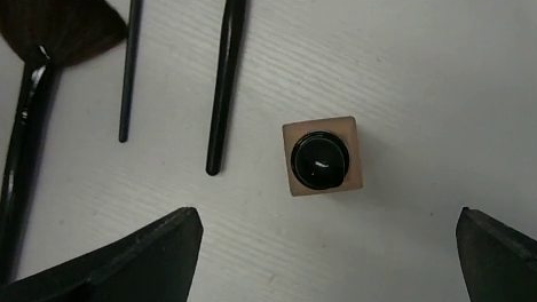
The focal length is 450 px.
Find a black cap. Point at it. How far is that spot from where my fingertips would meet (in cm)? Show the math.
Where the fingertips would meet: at (325, 218), depth ~ 14.9 cm
Black cap: at (321, 156), depth ~ 15.8 cm
Forward = object depth - fingertip depth = 15.8 - 14.9 = 0.9 cm
Right of the fingertips ~ -0.2 cm
Down from the fingertips ~ -2.0 cm
Distance = sqrt(forward**2 + right**2 + down**2) = sqrt(0.9**2 + (-0.2)**2 + (-2.0)**2) = 2.2 cm
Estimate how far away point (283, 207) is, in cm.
25.5
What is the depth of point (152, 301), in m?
0.110
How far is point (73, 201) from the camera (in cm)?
26.1
